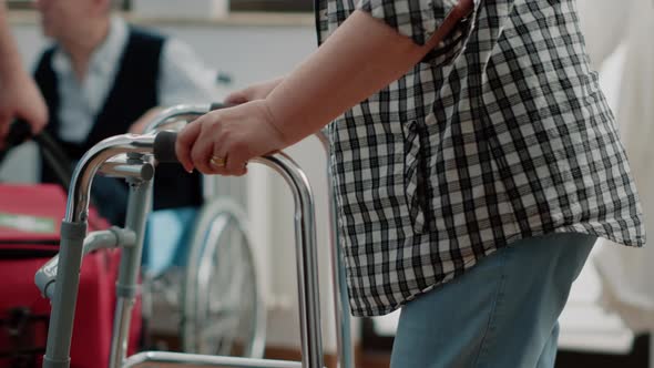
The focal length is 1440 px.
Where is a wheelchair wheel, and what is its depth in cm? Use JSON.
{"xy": [222, 287], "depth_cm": 453.8}
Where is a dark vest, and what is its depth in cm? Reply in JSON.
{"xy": [123, 115], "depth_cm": 421.3}
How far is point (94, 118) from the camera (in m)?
4.218
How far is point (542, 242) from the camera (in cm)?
216.7
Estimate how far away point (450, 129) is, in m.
2.143
